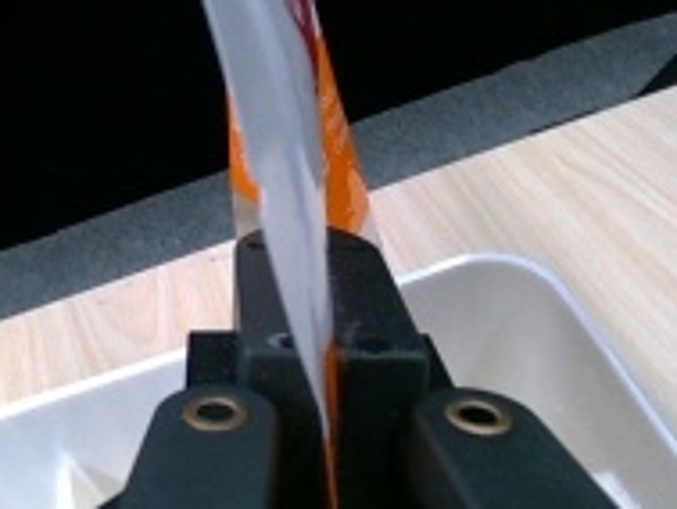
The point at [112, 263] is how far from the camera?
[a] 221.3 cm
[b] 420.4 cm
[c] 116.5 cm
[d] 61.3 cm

[c] 116.5 cm

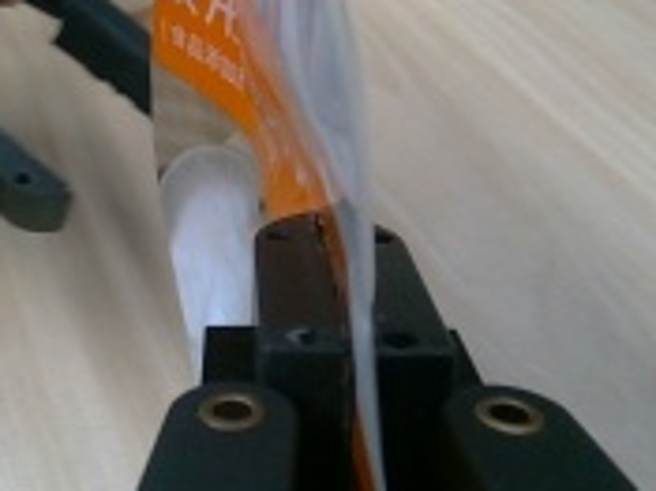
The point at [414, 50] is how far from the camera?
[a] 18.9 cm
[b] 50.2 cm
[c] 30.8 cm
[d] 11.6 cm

[c] 30.8 cm

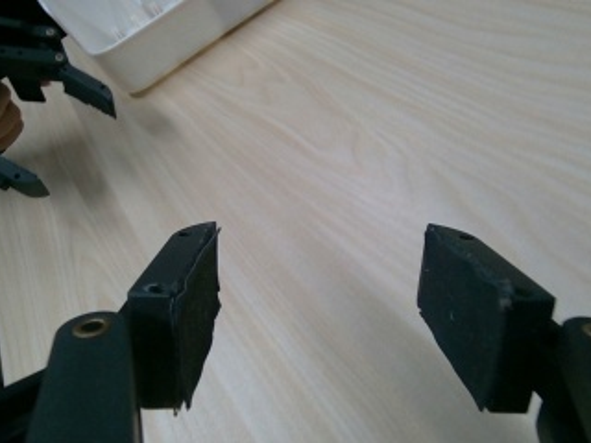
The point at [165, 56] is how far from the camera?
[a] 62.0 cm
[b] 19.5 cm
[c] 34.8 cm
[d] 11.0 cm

[c] 34.8 cm

